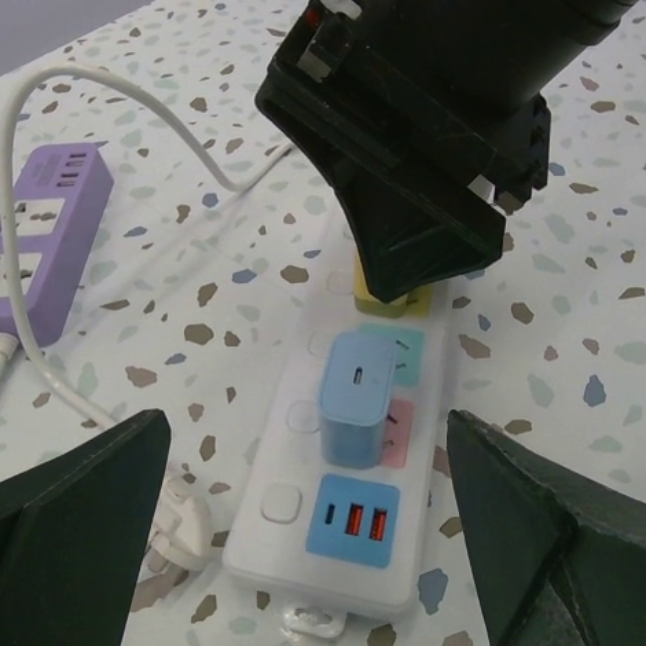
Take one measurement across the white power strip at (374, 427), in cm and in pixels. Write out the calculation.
Actual span ≈ 7.6 cm
Edge pixels: (275, 397), (433, 445)
Apparent span = √((433 − 275)² + (445 − 397)²) = 165 px
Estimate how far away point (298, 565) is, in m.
0.209
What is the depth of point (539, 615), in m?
0.086
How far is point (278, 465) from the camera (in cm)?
23.5
